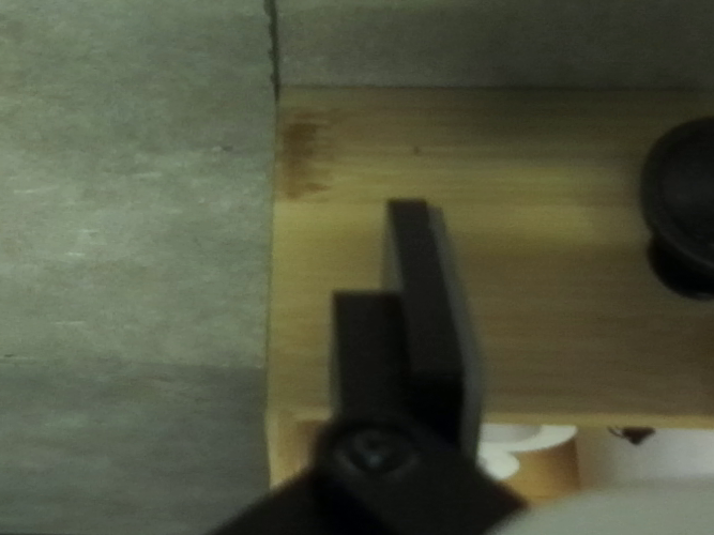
Input: What depth does the camera see the spot at x=251, y=320 at (millimetres)?
Output: 346 mm
Input: What's the distance to the spot at x=190, y=89 from the camera position (millimetres)?
Output: 229 mm
Input: Depth estimate for the spot at x=306, y=371, please. Use millimetres.
Output: 201 mm
